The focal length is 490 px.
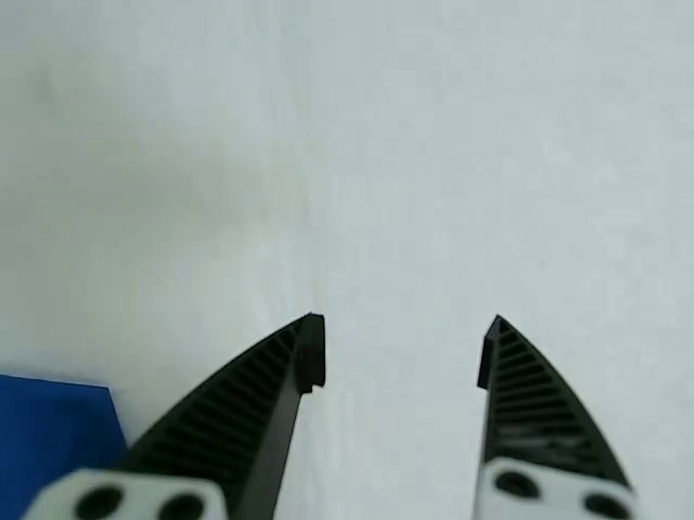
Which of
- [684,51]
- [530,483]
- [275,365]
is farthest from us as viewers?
[684,51]

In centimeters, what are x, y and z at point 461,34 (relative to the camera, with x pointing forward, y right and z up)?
(20.9, 4.9, 9.6)

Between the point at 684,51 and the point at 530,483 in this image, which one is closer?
the point at 530,483

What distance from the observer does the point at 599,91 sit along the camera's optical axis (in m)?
0.21

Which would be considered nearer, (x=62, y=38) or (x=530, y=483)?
(x=530, y=483)

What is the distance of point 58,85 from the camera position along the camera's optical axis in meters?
0.23

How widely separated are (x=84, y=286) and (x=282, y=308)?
0.10m

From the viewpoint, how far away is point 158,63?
0.22 meters

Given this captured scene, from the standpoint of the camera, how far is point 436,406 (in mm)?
231

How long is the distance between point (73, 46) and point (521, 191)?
0.21 meters

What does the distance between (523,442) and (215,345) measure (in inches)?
7.12

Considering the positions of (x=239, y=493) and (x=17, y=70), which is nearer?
(x=239, y=493)

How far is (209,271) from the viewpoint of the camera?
0.766 feet

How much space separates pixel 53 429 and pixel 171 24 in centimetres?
20.0

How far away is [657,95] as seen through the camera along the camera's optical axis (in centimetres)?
20.4

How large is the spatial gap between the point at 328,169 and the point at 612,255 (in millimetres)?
130

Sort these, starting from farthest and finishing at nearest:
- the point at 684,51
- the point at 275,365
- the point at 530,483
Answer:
the point at 684,51, the point at 275,365, the point at 530,483

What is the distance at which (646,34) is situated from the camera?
0.20 metres

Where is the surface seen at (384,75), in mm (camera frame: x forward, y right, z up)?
(214, 17, 81)

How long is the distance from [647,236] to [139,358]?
24.2cm

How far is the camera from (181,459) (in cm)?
8.3

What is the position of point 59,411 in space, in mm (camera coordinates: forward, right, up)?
(240, -141, -74)

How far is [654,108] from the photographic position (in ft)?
0.67
